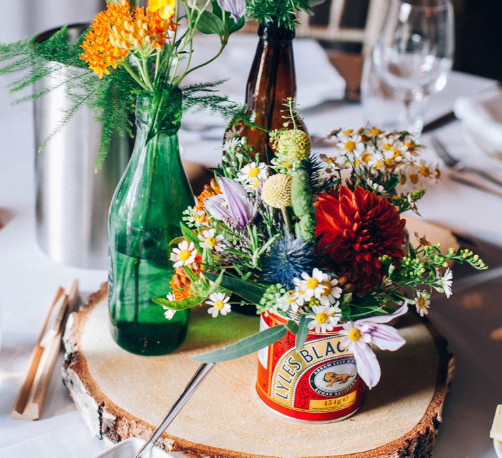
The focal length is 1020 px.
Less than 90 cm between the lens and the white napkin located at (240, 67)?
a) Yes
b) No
b)
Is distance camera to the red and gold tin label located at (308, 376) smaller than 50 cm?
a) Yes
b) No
b)
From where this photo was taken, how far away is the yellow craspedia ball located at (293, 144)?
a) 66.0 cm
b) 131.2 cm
a)
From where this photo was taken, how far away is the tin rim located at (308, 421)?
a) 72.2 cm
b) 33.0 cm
a)
